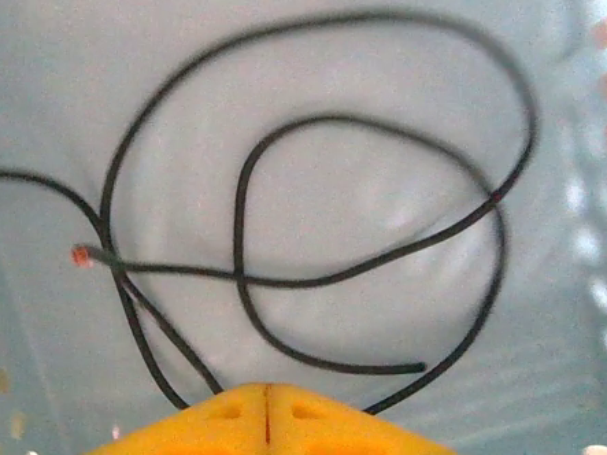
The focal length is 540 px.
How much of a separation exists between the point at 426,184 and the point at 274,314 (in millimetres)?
67

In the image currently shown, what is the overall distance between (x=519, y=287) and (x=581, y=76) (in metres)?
0.072

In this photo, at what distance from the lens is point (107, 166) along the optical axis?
0.164 meters

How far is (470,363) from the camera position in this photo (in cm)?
19.8

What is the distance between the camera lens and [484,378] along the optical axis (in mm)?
200

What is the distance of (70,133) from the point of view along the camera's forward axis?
0.160 metres

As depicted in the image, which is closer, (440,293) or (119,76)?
(119,76)

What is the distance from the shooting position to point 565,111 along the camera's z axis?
18.1 centimetres

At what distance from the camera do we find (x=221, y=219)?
0.570 ft

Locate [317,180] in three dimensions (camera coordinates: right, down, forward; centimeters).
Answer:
(0.4, -1.5, 17.6)

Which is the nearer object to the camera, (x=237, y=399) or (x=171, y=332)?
(x=237, y=399)

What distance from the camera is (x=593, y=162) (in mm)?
182

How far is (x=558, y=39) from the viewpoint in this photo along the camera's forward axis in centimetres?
17.6

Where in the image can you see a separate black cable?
(370, 14)

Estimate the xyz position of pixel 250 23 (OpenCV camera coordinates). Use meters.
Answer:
(-0.016, -0.062, 0.162)

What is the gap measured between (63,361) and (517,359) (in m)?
0.158

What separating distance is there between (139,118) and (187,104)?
0.015m

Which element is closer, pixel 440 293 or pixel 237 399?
pixel 237 399
